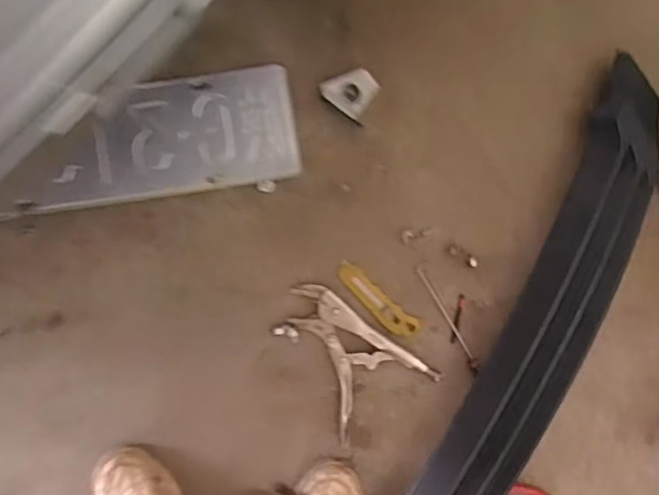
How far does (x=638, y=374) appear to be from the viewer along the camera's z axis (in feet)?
2.75

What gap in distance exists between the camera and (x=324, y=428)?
30.78 inches

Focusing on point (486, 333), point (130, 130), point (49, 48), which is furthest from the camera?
point (486, 333)

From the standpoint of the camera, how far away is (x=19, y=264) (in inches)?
28.28

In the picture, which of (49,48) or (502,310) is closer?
(49,48)

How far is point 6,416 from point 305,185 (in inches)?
18.42

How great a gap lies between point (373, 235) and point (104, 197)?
338mm

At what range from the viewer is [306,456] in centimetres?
78.5

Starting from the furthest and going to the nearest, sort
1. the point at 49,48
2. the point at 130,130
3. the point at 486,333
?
the point at 486,333
the point at 130,130
the point at 49,48

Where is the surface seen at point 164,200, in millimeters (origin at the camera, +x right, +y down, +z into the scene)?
(-206, -59, 748)

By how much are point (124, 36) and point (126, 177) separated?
1.383 feet

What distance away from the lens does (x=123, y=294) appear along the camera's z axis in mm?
760

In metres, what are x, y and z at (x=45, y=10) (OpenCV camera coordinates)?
(-0.123, -0.103, 0.259)

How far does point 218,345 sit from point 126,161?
0.26 metres

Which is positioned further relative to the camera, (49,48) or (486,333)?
(486,333)

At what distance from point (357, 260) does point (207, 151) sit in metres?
0.23

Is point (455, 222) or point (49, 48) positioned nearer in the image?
point (49, 48)

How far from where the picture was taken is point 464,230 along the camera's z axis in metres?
0.79

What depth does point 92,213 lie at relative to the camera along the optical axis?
73.2 cm

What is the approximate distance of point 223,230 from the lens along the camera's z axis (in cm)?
76.0

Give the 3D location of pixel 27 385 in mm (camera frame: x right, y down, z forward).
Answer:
(-372, 170, 738)

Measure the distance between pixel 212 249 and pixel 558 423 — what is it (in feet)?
1.80

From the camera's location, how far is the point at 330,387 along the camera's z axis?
778 mm
